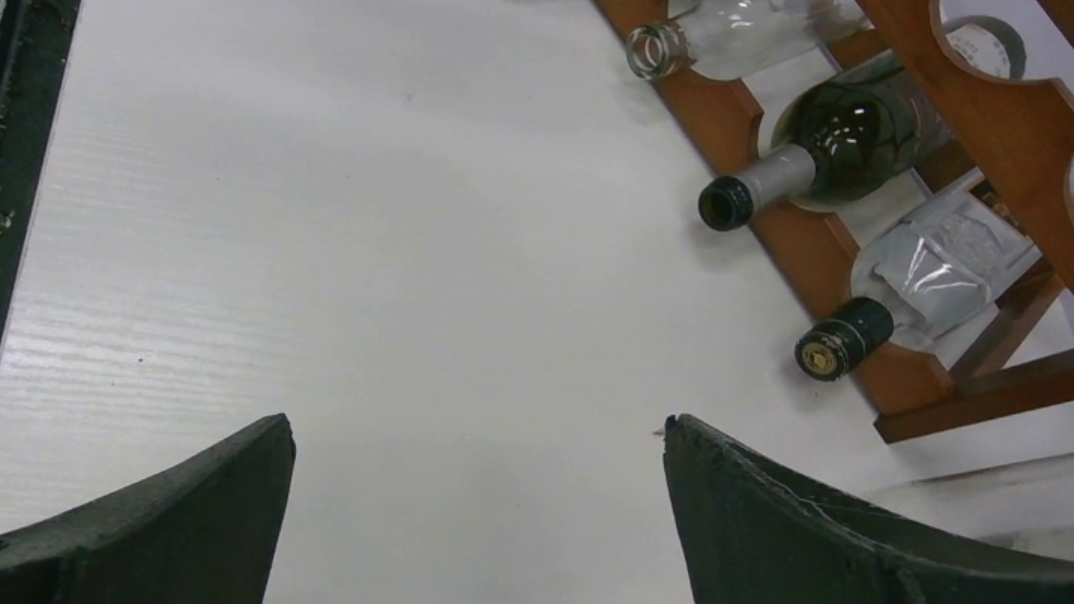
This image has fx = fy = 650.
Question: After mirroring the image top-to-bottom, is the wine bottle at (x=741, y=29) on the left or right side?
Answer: Right.

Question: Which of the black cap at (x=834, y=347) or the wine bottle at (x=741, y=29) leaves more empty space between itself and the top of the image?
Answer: The black cap.

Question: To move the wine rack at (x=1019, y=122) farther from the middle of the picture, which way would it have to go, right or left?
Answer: Right.

